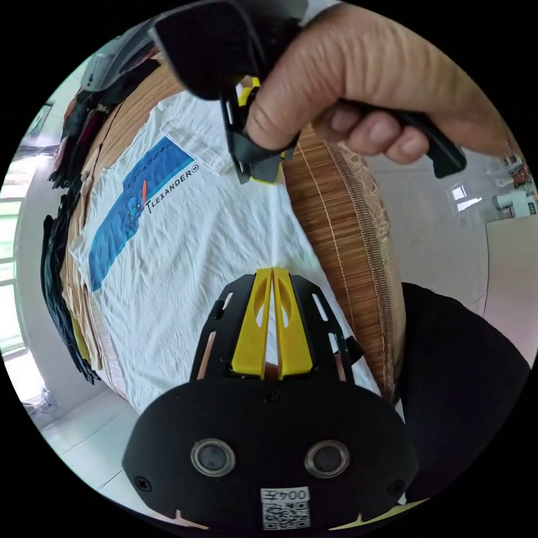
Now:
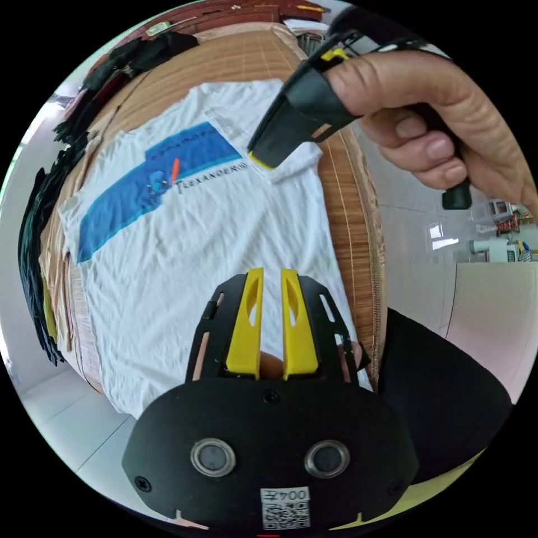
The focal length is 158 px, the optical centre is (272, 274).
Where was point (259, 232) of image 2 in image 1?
[216, 233]
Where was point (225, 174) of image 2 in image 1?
[181, 181]
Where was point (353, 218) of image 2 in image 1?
[327, 186]
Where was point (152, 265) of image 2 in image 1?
[140, 284]
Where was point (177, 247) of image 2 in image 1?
[154, 265]
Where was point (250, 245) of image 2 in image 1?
[209, 249]
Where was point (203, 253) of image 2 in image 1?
[173, 265]
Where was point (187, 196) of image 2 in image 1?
[155, 214]
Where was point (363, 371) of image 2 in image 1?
[371, 381]
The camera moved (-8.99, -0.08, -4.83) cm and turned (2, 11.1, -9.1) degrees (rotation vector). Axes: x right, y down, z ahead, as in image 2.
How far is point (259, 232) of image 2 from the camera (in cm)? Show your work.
In image 1: (216, 233)
Lens distortion: small
With the camera's turn undone = (216, 233) rotated by (-2, -11.1, 9.1) degrees = (187, 224)
Shift in x = 187 - 259 = -72 px
Pixels from centre = 187 - 272 = -85 px
Depth = (focal length * move right - pixels from centre * move ahead) / shift = (158 * (-8.99) - (-85) * (-4.83)) / (-72) = (-1420.42 - 410.55) / (-72) = -1830.97 / (-72) = 25.4 cm
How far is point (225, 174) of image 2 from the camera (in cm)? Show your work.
In image 1: (181, 181)
Lens distortion: too large to triangulate
Depth: about 25.1 cm
